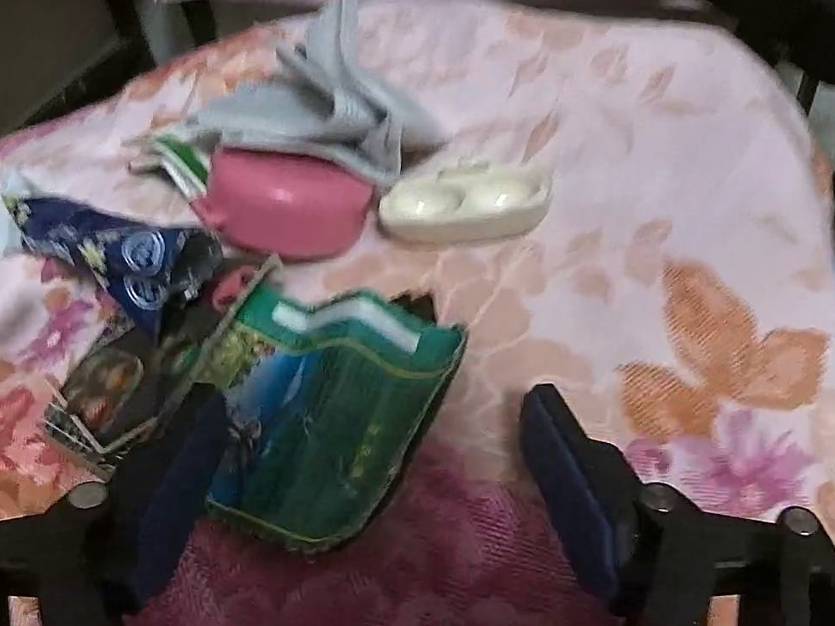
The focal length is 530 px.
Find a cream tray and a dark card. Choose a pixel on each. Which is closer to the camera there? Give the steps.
Cream tray: at (467, 201), depth ≈ 17.1 cm
Dark card: at (108, 393), depth ≈ 12.6 cm
Depths: 12.6 < 17.1
Answer: dark card
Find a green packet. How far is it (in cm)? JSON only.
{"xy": [338, 419], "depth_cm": 11.3}
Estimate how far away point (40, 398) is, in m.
0.137
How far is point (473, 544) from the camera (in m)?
0.095
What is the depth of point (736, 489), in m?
0.088
